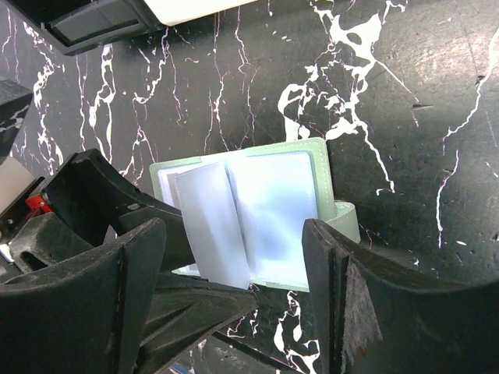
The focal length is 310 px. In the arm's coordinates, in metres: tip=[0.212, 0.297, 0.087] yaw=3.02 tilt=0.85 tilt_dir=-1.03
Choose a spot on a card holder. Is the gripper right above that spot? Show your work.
Card holder: pixel (269, 206)
Going straight down, the gripper lands at: (290, 196)
Gap right in the picture ~ -0.015 m
Gap up in the picture ~ -0.009 m
Picture right, in the arm's axes = (cos(yaw), sin(yaw)) = (cos(3.02), sin(3.02)) = (-0.993, 0.121)
Picture up, in the arm's axes = (-sin(yaw), cos(yaw)) = (-0.121, -0.993)
Move = gap right * picture right + gap up * picture up = -0.015 * (-0.993, 0.121) + (-0.009) * (-0.121, -0.993) = (0.016, 0.007) m
Target = tip + move = (0.212, 0.297) + (0.016, 0.007) = (0.228, 0.304) m
Length of the move = sqrt(0.016**2 + 0.007**2) = 0.017 m
Lined up (within 0.02 m)? 0.017 < 0.02, so yes
